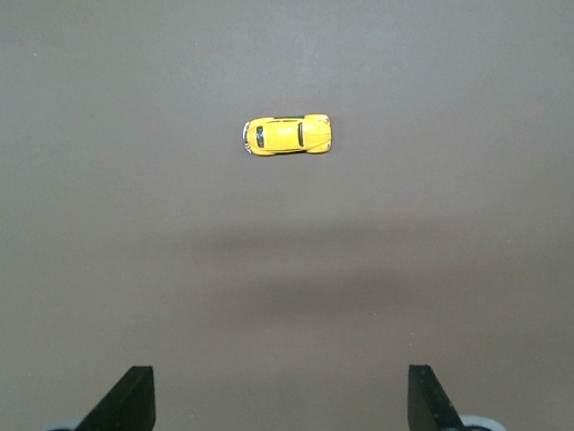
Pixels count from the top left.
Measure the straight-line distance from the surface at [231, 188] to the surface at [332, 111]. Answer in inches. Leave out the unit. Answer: 6
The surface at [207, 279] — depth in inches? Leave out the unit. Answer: 23
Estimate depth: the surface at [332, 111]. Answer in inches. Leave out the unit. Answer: 21
